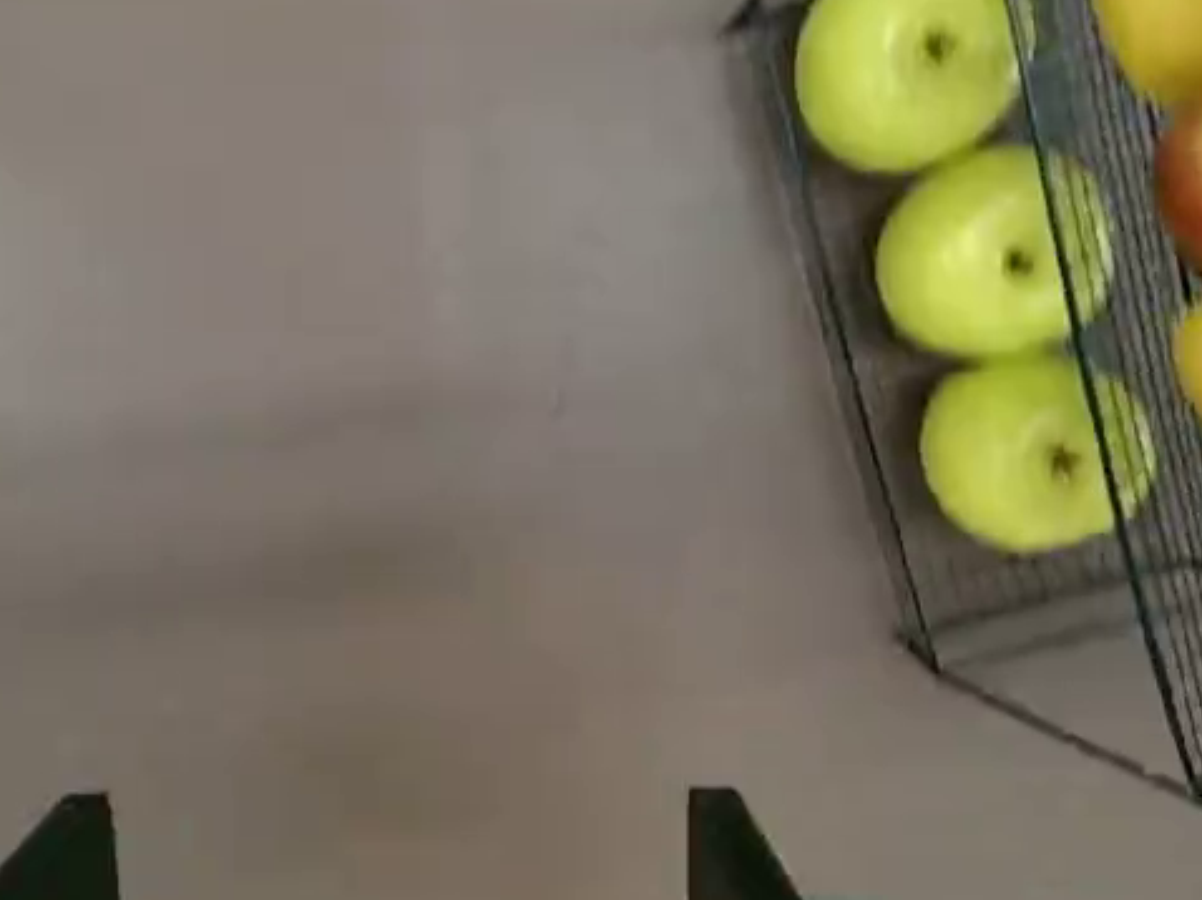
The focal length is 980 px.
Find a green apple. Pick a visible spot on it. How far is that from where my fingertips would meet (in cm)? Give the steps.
Where the fingertips would meet: at (410, 798), depth: about 15.6 cm
Green apple: at (966, 265), depth: about 48.8 cm
Forward = object depth - fingertip depth = 48.8 - 15.6 = 33.2 cm
Right of the fingertips: about 26.2 cm
Down from the fingertips: about -15.1 cm
Distance = sqrt(forward^2 + right^2 + down^2) = sqrt(33.2^2 + 26.2^2 + (-15.1)^2) = 44.9 cm
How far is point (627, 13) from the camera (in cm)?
57.2
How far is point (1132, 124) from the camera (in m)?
0.54
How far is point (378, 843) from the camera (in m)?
0.67
